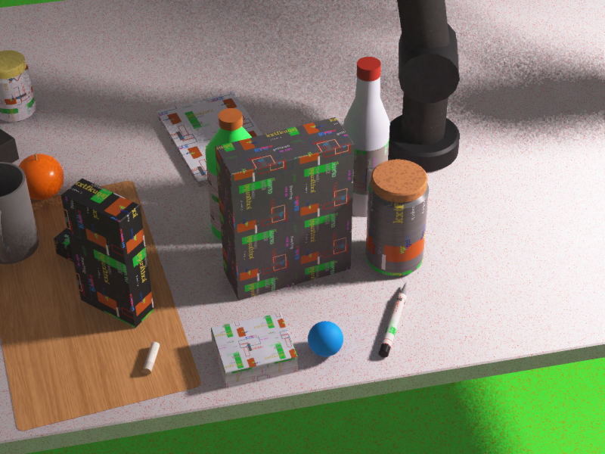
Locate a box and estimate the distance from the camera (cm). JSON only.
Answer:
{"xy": [108, 251], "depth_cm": 137.3}

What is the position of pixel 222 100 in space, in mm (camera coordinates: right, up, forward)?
(-122, 193, 1778)

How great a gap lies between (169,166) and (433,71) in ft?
1.329

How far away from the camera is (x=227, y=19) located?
196.5 centimetres

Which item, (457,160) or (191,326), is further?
(457,160)

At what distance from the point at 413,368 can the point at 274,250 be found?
224 mm

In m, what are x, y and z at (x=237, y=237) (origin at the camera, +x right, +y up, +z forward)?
(-0.078, -0.013, 1.406)

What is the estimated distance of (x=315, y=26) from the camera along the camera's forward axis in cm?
194.6

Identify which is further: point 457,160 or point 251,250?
point 457,160

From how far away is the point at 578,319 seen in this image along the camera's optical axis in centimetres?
144.9

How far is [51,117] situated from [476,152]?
63.9 cm

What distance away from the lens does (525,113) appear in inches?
69.44

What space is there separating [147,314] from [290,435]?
2.667 ft

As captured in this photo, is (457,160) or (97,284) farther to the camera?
(457,160)

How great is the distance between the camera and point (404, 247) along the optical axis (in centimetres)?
146.8

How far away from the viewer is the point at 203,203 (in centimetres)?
161.7

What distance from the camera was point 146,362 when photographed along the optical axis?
4.553ft

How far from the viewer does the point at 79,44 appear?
1.913 meters
